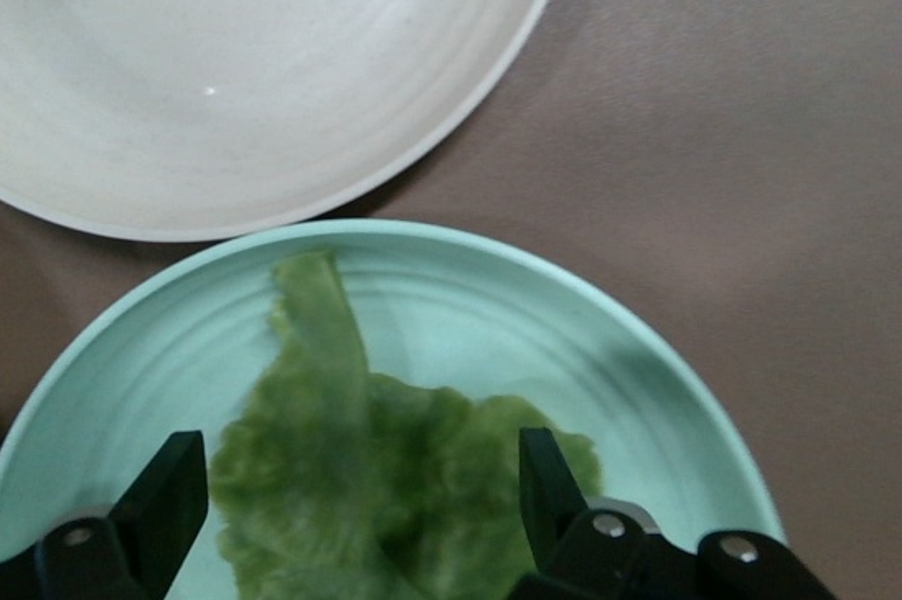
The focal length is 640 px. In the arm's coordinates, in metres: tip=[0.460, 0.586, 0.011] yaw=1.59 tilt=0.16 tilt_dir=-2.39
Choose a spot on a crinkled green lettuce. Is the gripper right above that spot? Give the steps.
Crinkled green lettuce: pixel (365, 487)
Spot straight below the gripper: (362, 445)
Offset right in the image: about 0.002 m
Offset up in the image: about -0.008 m
Image right, in the arm's axes = (cos(yaw), sin(yaw)) = (cos(1.59), sin(1.59)) = (-0.019, 1.000)
Image up, in the arm's axes = (-sin(yaw), cos(yaw)) = (-1.000, -0.019)
Move = offset right * image right + offset up * image up = 0.002 * (-0.019, 1.000) + (-0.008) * (-1.000, -0.019) = (0.008, 0.002) m
Goal = tip + move = (0.460, 0.586) + (0.008, 0.002) = (0.468, 0.588) m
Distance to move = sqrt(0.008^2 + 0.002^2) = 0.008 m
Lined up (within 0.02 m)? 0.008 < 0.02, so yes
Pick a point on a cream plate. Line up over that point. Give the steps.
Cream plate: pixel (164, 28)
Spot straight below the gripper: (362, 445)
Offset right in the image: about -0.052 m
Offset up in the image: about 0.110 m
Image right, in the arm's axes = (cos(yaw), sin(yaw)) = (cos(1.59), sin(1.59)) = (-0.019, 1.000)
Image up, in the arm's axes = (-sin(yaw), cos(yaw)) = (-1.000, -0.019)
Move = offset right * image right + offset up * image up = -0.052 * (-0.019, 1.000) + 0.110 * (-1.000, -0.019) = (-0.109, -0.054) m
Goal = tip + move = (0.460, 0.586) + (-0.109, -0.054) = (0.351, 0.532) m
Distance to move = sqrt((-0.109)^2 + (-0.054)^2) = 0.122 m
Lined up before the move (within 0.02 m)? 0.122 >= 0.02, so no
